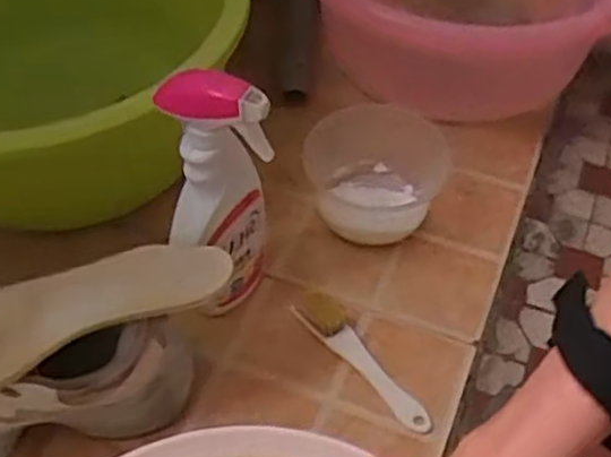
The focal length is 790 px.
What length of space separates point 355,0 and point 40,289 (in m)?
0.373

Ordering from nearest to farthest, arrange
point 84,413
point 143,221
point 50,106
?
1. point 84,413
2. point 143,221
3. point 50,106

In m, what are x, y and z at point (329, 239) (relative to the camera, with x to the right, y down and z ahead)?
(0.024, 0.011, 0.778)

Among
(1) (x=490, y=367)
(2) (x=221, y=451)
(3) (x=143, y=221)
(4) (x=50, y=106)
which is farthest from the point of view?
(4) (x=50, y=106)

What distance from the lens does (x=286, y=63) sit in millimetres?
1081

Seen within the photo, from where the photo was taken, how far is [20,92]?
1.026m

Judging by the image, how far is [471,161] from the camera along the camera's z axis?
831 millimetres

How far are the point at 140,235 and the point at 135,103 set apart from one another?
7.73 inches

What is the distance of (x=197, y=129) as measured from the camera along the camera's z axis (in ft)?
1.828

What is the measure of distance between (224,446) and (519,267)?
36.2cm

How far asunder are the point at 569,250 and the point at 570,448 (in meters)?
0.459

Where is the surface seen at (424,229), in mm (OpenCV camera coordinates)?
(117, 1, 771)

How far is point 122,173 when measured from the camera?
2.247 feet

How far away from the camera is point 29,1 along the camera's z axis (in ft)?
2.862

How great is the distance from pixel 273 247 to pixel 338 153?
0.121 metres

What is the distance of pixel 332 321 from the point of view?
696 millimetres

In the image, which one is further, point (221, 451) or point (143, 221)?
point (143, 221)

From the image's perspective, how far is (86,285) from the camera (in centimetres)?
57.0

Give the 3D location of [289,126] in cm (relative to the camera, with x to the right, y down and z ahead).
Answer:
(-1.8, -11.0, 84.2)

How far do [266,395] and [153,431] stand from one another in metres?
0.097

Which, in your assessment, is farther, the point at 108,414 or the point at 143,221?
the point at 143,221

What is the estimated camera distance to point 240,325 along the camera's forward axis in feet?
2.348

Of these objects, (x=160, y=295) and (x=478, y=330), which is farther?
(x=478, y=330)
